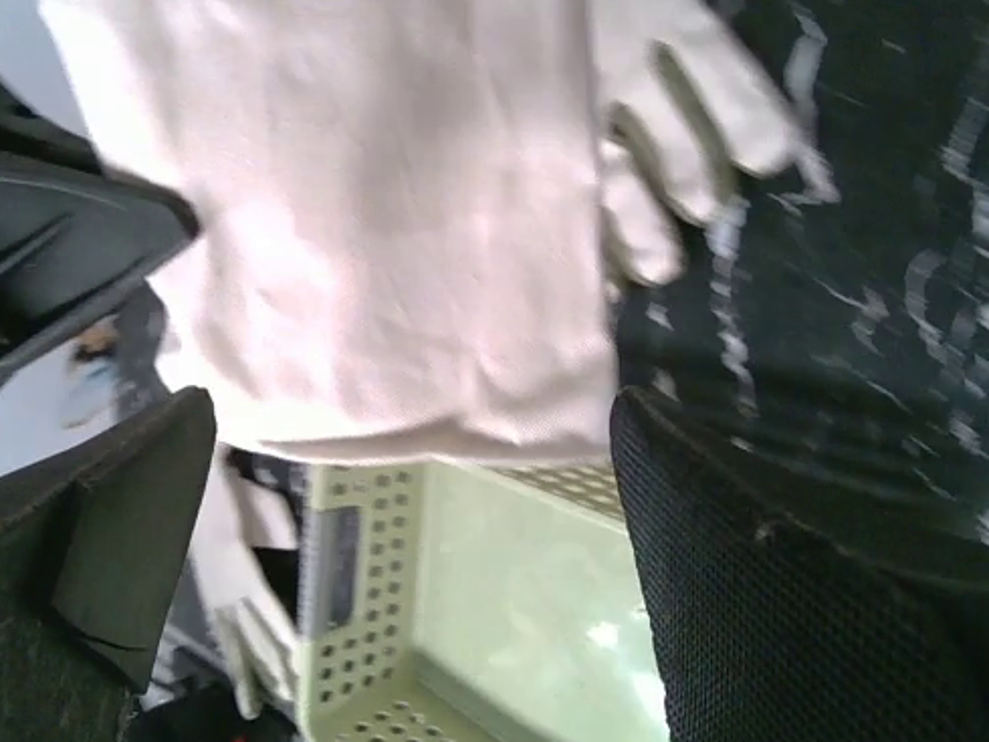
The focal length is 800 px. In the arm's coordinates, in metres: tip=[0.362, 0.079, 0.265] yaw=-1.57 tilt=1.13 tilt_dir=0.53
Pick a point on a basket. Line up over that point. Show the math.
Basket: pixel (479, 640)
Where the gripper would land: (871, 360)
Gap right in the image ≈ -0.221 m
Gap up in the image ≈ -0.179 m
Image right, in the arm's axes = (cos(yaw), sin(yaw)) = (cos(-1.57), sin(-1.57)) = (0.001, -1.000)
Image up, in the arm's axes = (-sin(yaw), cos(yaw)) = (1.000, 0.001)
Move = gap right × image right + gap up × image up = -0.221 × (0.001, -1.000) + (-0.179) × (1.000, 0.001) = (-0.179, 0.221) m
Target = tip + move = (0.362, 0.079) + (-0.179, 0.221) = (0.183, 0.300) m
Distance to move = √((-0.179)² + 0.221²) = 0.284 m
Lined up already (within 0.02 m)? 0.284 ≥ 0.02, so no
